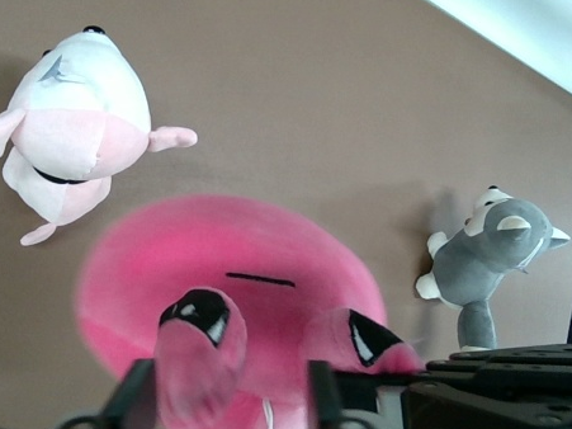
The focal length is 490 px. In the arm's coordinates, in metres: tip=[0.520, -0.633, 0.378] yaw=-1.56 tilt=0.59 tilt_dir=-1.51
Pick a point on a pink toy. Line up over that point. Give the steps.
Pink toy: at (199, 302)
Going straight down, the gripper lands at: (215, 393)
Gap right in the picture ≈ 0.009 m (measured in the arm's xy plane; from this camera angle, the point appears left of the landing spot)
Gap up in the picture ≈ 0.026 m
Picture right, in the arm's axes = (cos(yaw), sin(yaw)) = (cos(-1.56), sin(-1.56)) = (0.011, -1.000)
Picture up, in the arm's axes = (-sin(yaw), cos(yaw)) = (1.000, 0.011)
Move = gap right × picture right + gap up × picture up = 0.009 × (0.011, -1.000) + 0.026 × (1.000, 0.011) = (0.026, -0.009) m
New position = tip + move = (0.520, -0.633) + (0.026, -0.009) = (0.546, -0.642) m
Length of the move = √(0.026² + (-0.009)²) = 0.028 m
Lined up to begin with (within 0.02 m)? 0.028 ≥ 0.02, so no
